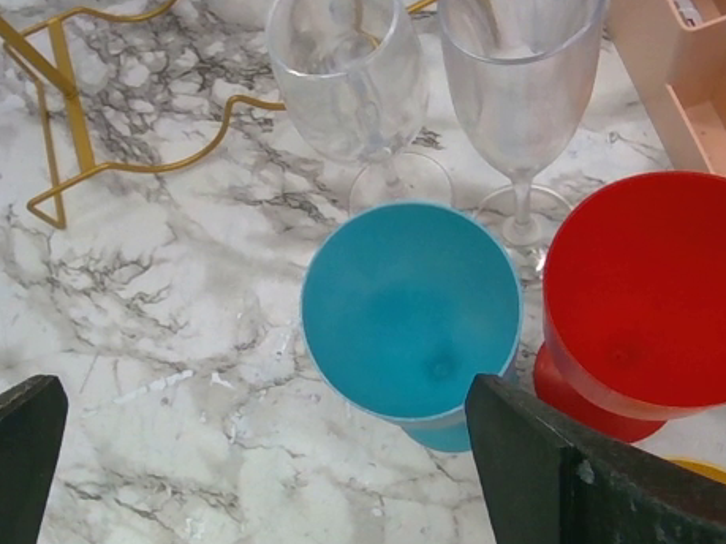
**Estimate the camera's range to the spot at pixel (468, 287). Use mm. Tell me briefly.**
Roughly 305 millimetres.

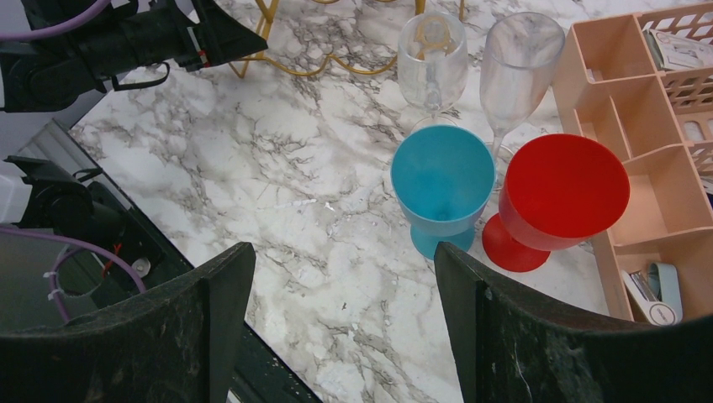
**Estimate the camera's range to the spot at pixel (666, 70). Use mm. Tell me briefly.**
Roughly 374 millimetres.

